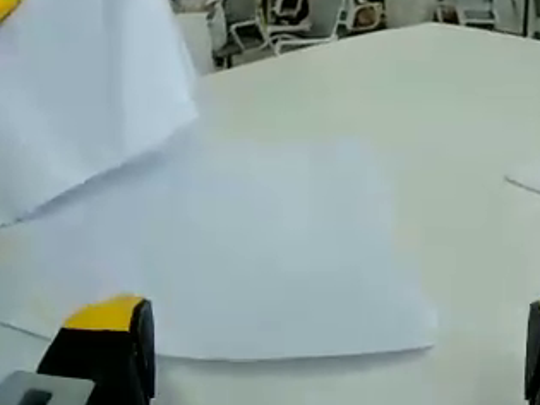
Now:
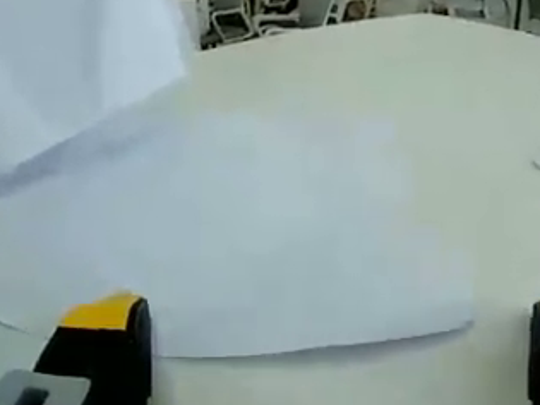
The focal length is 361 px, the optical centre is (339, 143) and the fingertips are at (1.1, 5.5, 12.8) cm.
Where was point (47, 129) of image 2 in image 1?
[75, 166]
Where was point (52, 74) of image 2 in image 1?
[78, 116]
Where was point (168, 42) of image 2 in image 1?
[179, 86]
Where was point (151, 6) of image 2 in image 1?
[162, 53]
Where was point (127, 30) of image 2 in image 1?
[145, 72]
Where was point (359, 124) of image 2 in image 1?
[354, 145]
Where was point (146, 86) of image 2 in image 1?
[161, 129]
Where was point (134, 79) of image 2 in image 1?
[150, 122]
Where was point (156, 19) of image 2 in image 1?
[167, 65]
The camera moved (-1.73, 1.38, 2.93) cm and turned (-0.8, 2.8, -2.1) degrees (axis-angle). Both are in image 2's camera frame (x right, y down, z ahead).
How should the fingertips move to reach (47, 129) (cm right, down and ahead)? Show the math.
Match in image 1: (75, 166)
Lens distortion: too large to triangulate
Depth ≈ 17.0 cm
Right of the camera ≈ -18.2 cm
Down from the camera ≈ -0.9 cm
Offset = (right, down, depth) − fingertips = (-18.2, -0.9, 17.0) − (1.1, 5.5, 12.8) = (-19.3, -6.4, 4.2) cm
Is that point where the fingertips would close? no
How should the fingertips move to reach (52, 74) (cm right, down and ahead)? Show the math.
Match in image 1: (78, 116)
Lens distortion: too large to triangulate
Depth ≈ 17.2 cm
Right of the camera ≈ -18.2 cm
Down from the camera ≈ -4.4 cm
Offset = (right, down, depth) − fingertips = (-18.2, -4.4, 17.2) − (1.1, 5.5, 12.8) = (-19.3, -9.9, 4.4) cm
Is that point where the fingertips would close? no
